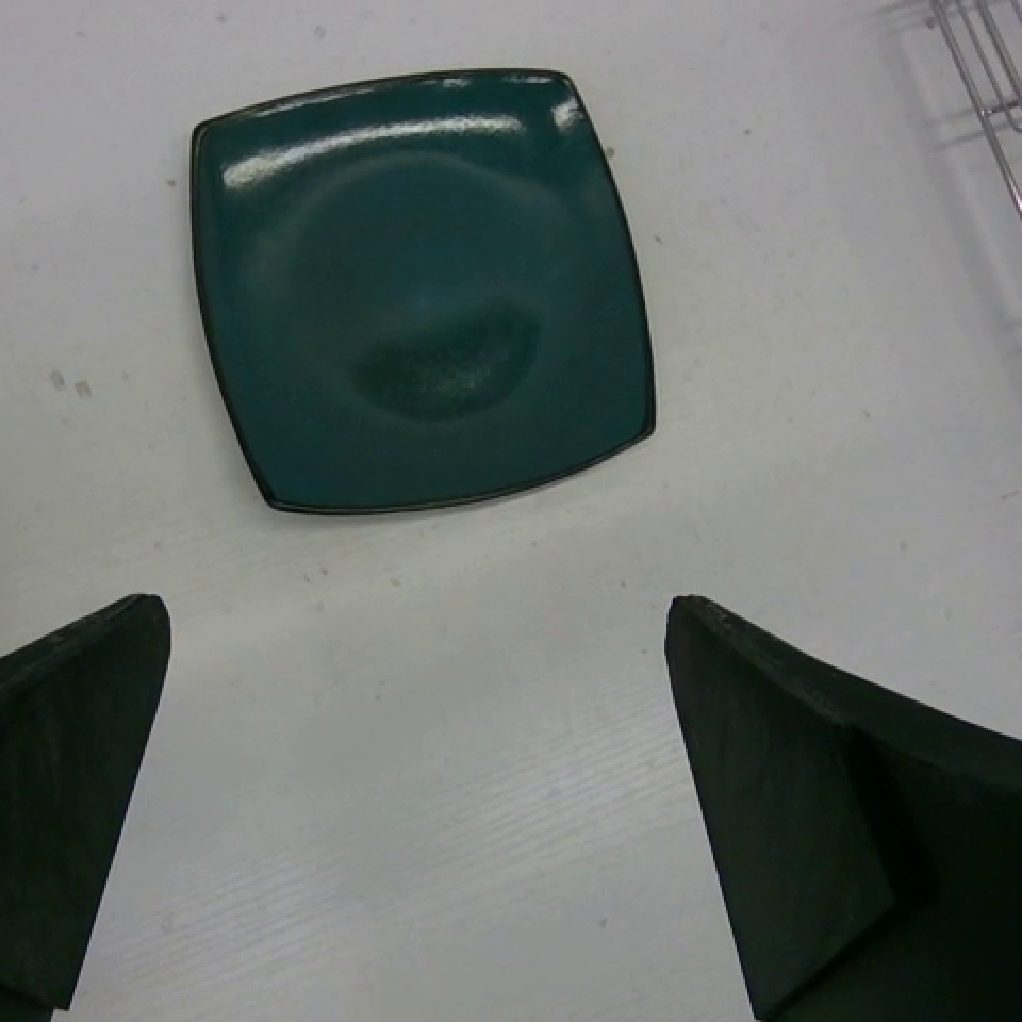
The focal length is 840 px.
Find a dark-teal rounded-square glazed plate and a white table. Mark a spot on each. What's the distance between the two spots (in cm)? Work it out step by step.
Dark-teal rounded-square glazed plate: pixel (422, 288), depth ≈ 34.8 cm
White table: pixel (401, 854), depth ≈ 34.9 cm
Gap across the image ≈ 23.8 cm
Depth gap = 34.9 − 34.8 = 0.1 cm
Total distance = √(gap across the image² + depth gap²) = √(23.8² + 0.1²) = 23.8 cm
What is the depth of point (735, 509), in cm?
37.9
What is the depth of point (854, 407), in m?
0.390
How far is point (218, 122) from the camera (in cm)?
34.0
